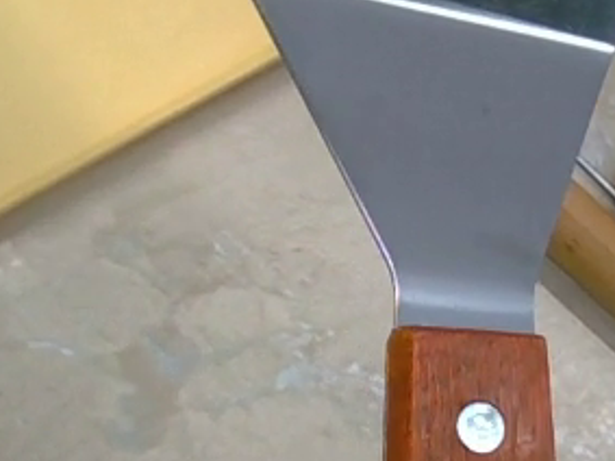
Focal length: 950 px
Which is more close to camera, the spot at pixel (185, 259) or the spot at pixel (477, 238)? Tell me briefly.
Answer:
That would be the spot at pixel (477, 238).
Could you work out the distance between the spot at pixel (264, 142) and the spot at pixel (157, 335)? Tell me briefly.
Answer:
Somewhere around 0.087 m.
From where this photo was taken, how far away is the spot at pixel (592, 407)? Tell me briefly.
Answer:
About 0.377 m.
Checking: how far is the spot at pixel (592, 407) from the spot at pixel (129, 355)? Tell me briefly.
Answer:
0.185 m or so.
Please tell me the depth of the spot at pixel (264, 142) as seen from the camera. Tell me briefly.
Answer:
I'd estimate 0.391 m.
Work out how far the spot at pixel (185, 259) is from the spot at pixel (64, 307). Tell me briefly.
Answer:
roughly 0.046 m
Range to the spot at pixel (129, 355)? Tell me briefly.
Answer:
Depth: 0.360 m.
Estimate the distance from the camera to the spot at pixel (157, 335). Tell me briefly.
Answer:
Depth: 0.364 m.
